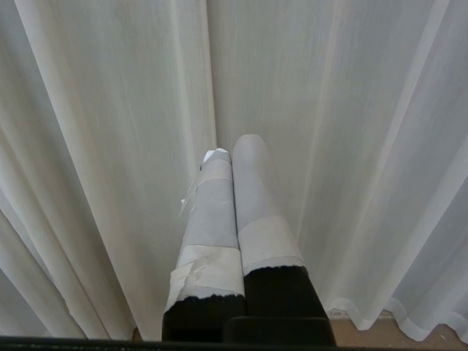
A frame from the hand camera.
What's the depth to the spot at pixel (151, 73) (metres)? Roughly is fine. I'd say 0.45 metres.
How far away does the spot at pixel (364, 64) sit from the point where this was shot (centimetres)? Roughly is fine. Close to 45 centimetres.
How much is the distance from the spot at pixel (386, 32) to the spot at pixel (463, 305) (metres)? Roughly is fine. ~0.73 metres
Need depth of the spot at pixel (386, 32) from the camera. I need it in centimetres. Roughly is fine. The depth is 42 centimetres.
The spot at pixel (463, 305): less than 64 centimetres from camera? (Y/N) N
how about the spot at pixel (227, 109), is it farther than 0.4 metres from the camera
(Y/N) Y
